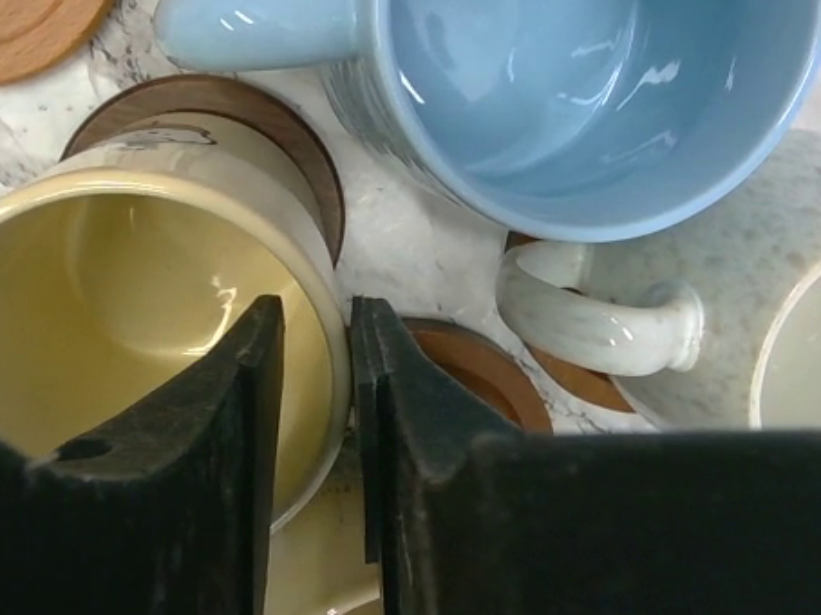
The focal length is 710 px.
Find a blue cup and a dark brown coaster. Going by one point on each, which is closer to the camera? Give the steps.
Blue cup: pixel (566, 8), depth ≈ 21.7 cm
Dark brown coaster: pixel (465, 353), depth ≈ 23.9 cm
Compare the depths: 21.7 < 23.9
Closer: blue cup
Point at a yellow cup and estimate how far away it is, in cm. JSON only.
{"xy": [107, 272], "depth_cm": 19.4}
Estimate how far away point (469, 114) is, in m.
0.224
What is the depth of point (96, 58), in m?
0.211
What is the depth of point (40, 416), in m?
0.162
